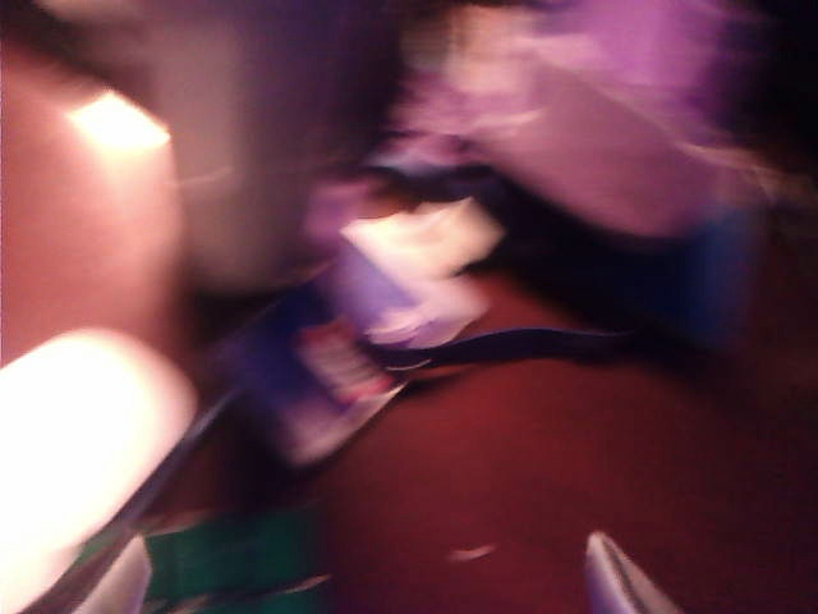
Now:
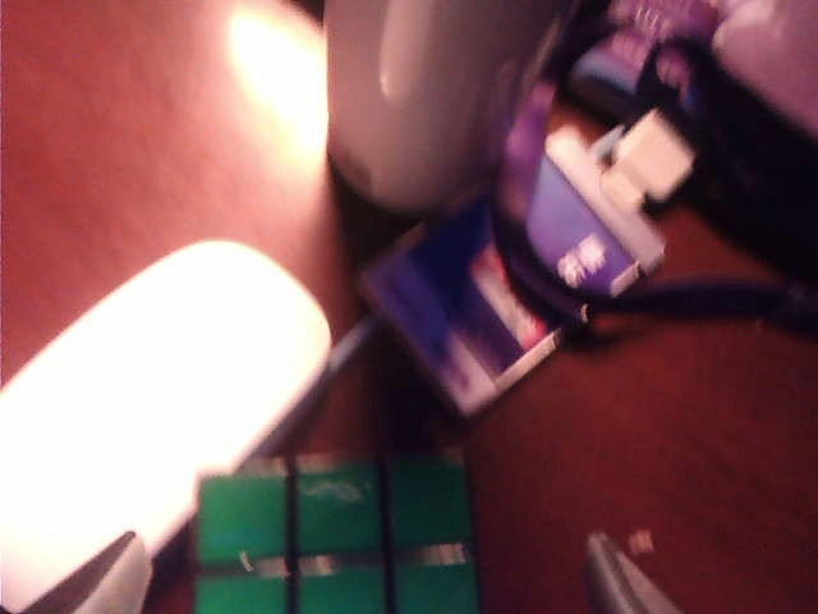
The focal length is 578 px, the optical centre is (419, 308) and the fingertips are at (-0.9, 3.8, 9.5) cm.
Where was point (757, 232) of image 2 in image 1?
[558, 284]
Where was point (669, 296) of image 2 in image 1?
[484, 345]
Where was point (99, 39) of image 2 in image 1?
out of view
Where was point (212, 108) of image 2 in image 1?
[73, 216]
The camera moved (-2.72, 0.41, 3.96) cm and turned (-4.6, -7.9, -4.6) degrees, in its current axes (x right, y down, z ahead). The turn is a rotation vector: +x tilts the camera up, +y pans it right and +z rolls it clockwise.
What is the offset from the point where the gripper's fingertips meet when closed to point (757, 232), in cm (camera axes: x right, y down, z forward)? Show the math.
Same point in image 1: (558, 284)
Lens distortion: small
With the camera's turn undone = (558, 284) rotated by (4.6, 7.9, 4.6) degrees = (650, 250)
Shift in x = 650 - 757 = -107 px
Pixels from centre = 650 - 419 = 231 px
Depth = (focal length * move right - pixels from centre * move ahead) / shift = (578 * (-2.72) - 231 * 3.96) / (-107) = (-1572.16 - 914.76) / (-107) = -2486.92 / (-107) = 23.2 cm
Right of the camera ~ 13.4 cm
Down from the camera ~ -3.0 cm
From the fingertips = (right, down, depth) - fingertips = (13.4, -3.0, 23.2) - (-0.9, 3.8, 9.5) = (14.3, -6.8, 13.7) cm
Would closing now pinch that exact spot? no
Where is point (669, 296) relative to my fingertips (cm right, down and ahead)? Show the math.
Same point in image 1: (484, 345)
Lens distortion: small
With the camera's turn undone = (484, 345) rotated by (4.6, 7.9, 4.6) degrees = (565, 307)
Shift in x = 565 - 669 = -104 px
Pixels from centre = 565 - 419 = 146 px
Depth = (focal length * move right - pixels from centre * move ahead) / shift = (578 * (-2.72) - 146 * 3.96) / (-104) = (-1572.16 - 578.16) / (-104) = -2150.32 / (-104) = 20.7 cm
Right of the camera = (x - centre x) * depth / focal length = (669 - 419) * 20.7 / 578 = 9.0 cm
Down from the camera = (y - centre y) * depth / focal length = (296 - 308) * 20.7 / 578 = -0.4 cm
From the fingertips = (right, down, depth) - fingertips = (9.0, -0.4, 20.7) - (-0.9, 3.8, 9.5) = (9.9, -4.2, 11.2) cm
Would closing now pinch that exact spot? no
